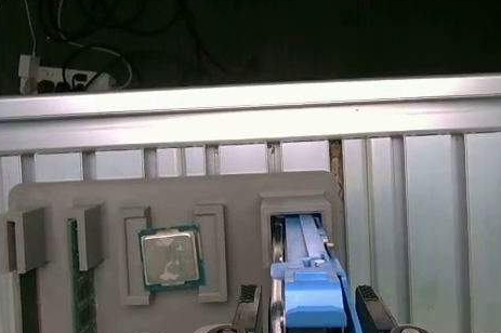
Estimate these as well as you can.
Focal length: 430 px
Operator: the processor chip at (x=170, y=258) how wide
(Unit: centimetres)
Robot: I'd estimate 3.7 cm.
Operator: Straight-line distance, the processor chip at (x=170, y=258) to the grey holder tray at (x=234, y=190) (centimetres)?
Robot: Looks like 5.5 cm.
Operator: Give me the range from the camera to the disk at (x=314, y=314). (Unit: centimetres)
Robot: Roughly 11.8 cm from the viewpoint.
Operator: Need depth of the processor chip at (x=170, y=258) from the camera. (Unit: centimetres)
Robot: About 25.6 cm.
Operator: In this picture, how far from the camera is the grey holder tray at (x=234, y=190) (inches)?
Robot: The camera is 10.6 in from the grey holder tray at (x=234, y=190).
